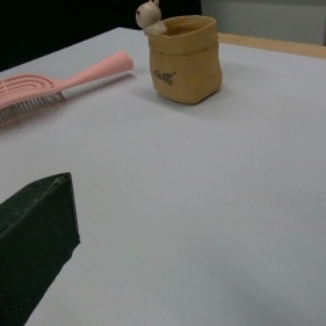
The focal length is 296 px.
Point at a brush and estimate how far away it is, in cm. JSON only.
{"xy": [14, 95], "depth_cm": 35.2}
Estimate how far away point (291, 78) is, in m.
0.35
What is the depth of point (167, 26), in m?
0.34
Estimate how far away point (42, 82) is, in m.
0.38
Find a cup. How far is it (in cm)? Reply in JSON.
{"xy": [185, 57], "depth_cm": 29.8}
